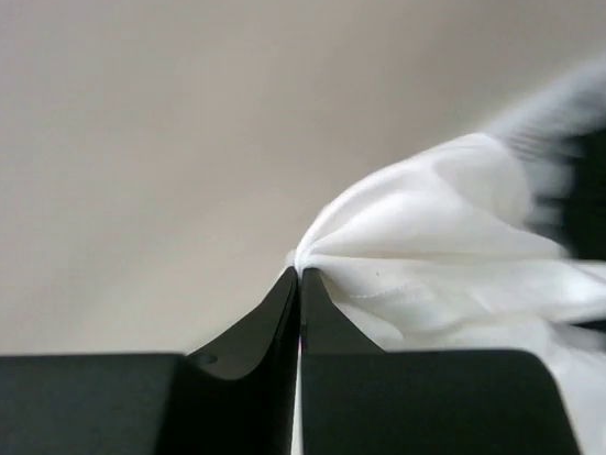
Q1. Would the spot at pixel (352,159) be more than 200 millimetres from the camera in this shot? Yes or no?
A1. yes

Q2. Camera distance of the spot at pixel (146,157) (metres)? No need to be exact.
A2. 0.40 metres

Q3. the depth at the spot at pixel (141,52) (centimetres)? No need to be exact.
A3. 33 centimetres

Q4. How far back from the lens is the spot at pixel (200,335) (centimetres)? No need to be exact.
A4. 66 centimetres

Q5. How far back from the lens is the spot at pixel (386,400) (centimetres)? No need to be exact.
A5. 3 centimetres

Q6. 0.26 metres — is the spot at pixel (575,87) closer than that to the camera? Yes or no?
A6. no

